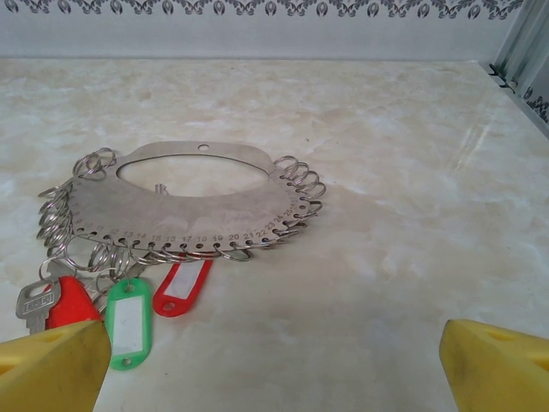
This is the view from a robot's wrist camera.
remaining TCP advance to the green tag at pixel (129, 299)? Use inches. around 3.0 inches
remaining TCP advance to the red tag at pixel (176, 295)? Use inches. around 3.2 inches
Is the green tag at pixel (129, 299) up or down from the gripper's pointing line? down
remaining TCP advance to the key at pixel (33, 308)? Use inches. around 2.9 inches
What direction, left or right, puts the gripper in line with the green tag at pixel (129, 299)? left
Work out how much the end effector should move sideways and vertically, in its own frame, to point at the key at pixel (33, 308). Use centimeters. left 13.3 centimeters, down 5.6 centimeters
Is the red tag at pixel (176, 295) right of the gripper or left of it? left
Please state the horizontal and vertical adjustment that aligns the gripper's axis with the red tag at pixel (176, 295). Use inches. left 2.2 inches, down 2.1 inches
